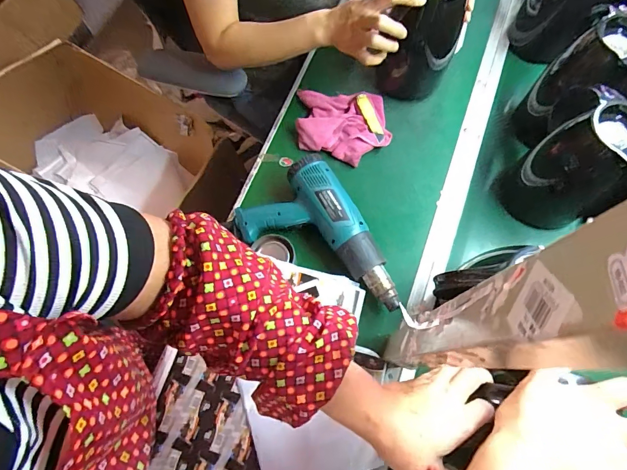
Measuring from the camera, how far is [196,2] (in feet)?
2.066

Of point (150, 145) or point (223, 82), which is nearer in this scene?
point (223, 82)

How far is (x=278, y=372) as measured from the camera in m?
0.305

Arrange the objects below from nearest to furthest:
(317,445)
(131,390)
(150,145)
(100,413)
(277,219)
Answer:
(100,413) → (131,390) → (317,445) → (277,219) → (150,145)

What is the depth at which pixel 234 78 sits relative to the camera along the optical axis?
755mm

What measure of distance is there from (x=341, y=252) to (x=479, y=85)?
1.477 feet

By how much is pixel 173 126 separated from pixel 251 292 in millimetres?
1101

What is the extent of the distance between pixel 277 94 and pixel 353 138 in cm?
30.6

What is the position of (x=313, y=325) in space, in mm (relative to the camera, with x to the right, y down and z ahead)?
(0, 79, 326)

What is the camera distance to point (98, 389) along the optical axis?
0.858ft

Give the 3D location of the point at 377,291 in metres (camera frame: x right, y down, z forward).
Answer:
(0.096, 0.085, 0.558)

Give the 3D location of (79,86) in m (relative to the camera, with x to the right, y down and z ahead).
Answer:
(-0.761, -0.484, 1.218)

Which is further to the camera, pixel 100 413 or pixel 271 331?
pixel 271 331

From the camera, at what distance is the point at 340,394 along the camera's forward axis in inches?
12.88

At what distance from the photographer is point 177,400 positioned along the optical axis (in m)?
0.545

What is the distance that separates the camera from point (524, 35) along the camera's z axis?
738mm

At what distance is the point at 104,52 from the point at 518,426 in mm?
2077

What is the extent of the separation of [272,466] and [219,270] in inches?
14.06

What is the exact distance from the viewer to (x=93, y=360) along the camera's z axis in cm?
25.4

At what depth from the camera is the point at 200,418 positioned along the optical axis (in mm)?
539

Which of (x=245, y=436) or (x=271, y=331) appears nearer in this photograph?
(x=271, y=331)

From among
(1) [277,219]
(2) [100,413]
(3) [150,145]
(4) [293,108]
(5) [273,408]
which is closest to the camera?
(2) [100,413]

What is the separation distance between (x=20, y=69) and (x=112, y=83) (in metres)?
0.284
